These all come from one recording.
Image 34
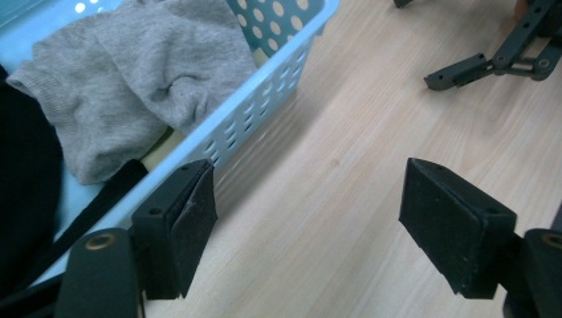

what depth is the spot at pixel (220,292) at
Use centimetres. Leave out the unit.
17.3
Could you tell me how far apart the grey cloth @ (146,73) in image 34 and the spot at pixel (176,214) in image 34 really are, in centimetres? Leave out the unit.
11.2
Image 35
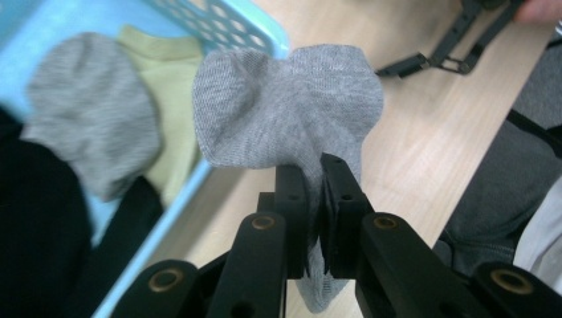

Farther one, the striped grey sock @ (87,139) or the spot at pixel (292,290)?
spot at pixel (292,290)
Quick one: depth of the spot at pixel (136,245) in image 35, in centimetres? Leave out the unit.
21.0
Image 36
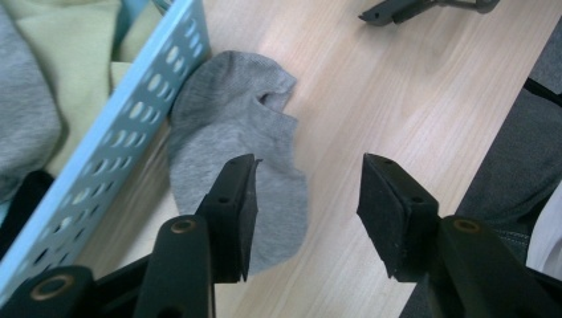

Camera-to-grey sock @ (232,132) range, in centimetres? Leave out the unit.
17.6
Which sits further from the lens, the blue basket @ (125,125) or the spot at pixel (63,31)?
spot at pixel (63,31)
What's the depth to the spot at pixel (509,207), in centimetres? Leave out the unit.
31.1
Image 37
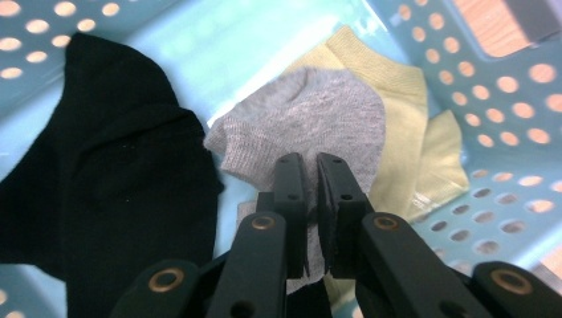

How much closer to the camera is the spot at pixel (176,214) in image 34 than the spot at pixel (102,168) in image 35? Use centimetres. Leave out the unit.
13.4
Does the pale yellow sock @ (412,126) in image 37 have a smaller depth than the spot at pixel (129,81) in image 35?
Yes.
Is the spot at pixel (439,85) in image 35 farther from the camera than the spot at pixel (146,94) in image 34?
Yes.
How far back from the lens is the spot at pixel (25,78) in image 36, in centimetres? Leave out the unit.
14.7
